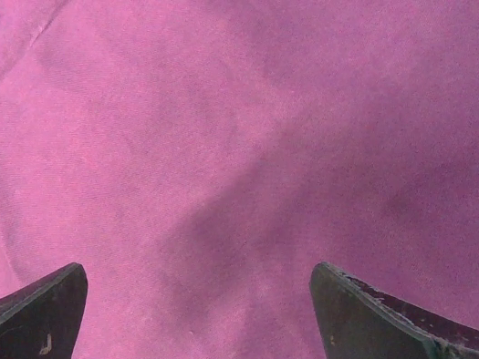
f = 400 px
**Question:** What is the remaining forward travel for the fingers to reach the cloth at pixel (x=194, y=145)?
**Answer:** 8 centimeters

